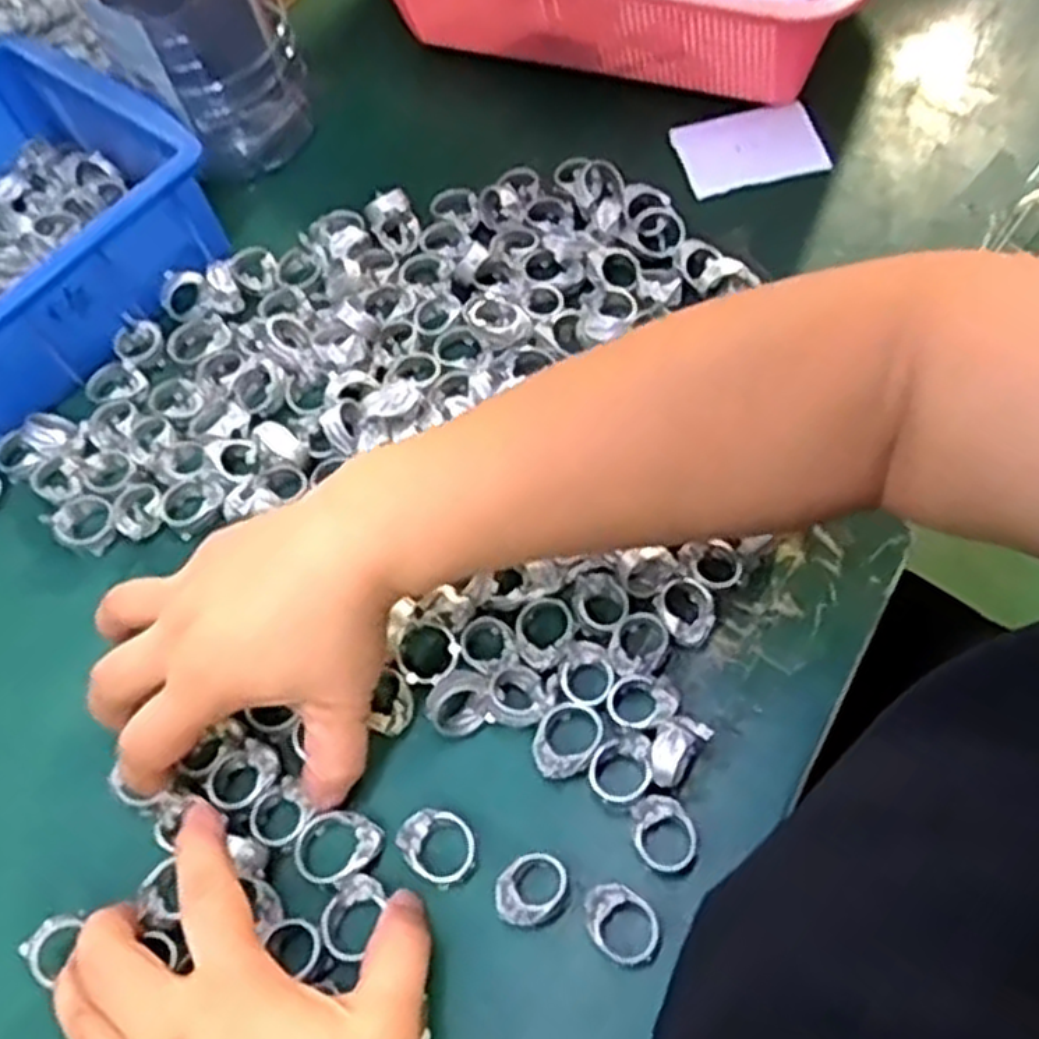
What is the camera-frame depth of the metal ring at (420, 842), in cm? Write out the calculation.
Opposite edges: (394, 843), (476, 843)
Actual size across the view ≈ 3.1 cm
Apparent size = 476 - 394 = 82 px
Focal length ≈ 990 px
Depth = focal length × actual size / apparent size = 990 × 3.1 / 82 = 37.4 cm
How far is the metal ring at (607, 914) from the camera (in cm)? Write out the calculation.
Opposite edges: (624, 885), (624, 967)
Actual size across the view ≈ 2.9 cm
Apparent size = 967 - 885 = 82 px
Depth = focal length × actual size / apparent size = 990 × 2.9 / 82 = 35.0 cm
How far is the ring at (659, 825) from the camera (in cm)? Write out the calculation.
Opposite edges: (665, 794), (665, 875)
Actual size across the view ≈ 3.0 cm
Apparent size = 875 - 794 = 81 px
Depth = focal length × actual size / apparent size = 990 × 3.0 / 81 = 36.7 cm
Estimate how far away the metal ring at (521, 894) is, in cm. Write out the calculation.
Opposite edges: (531, 852), (531, 928)
Actual size across the view ≈ 2.8 cm
Apparent size = 928 - 852 = 76 px
Depth = focal length × actual size / apparent size = 990 × 2.8 / 76 = 36.5 cm
